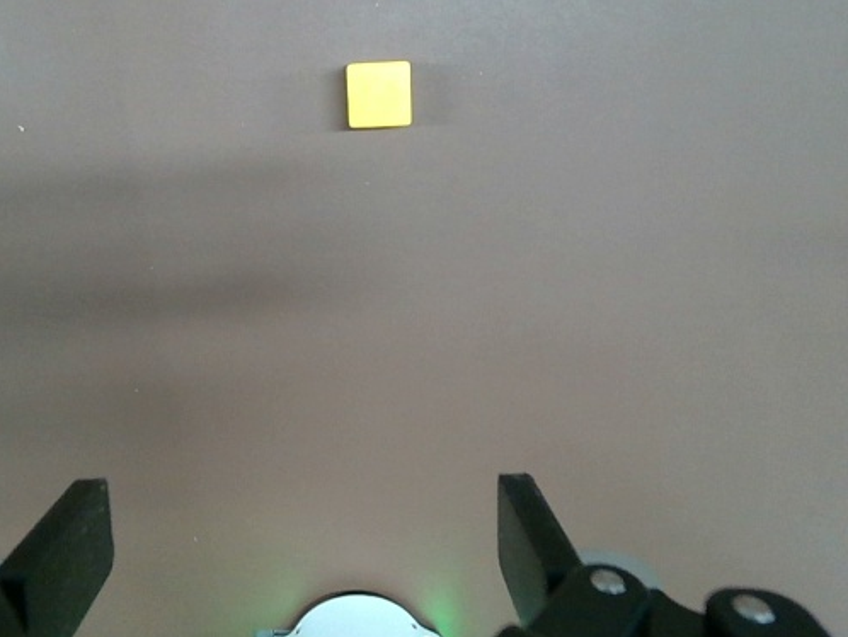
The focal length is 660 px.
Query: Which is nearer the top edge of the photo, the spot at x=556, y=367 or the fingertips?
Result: The spot at x=556, y=367.
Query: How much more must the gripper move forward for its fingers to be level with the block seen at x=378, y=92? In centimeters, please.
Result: 37.6 cm.
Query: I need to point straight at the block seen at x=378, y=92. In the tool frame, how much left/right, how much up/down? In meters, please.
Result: 0.039 m right, 0.138 m up.
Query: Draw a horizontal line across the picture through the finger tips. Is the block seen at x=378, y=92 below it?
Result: No.
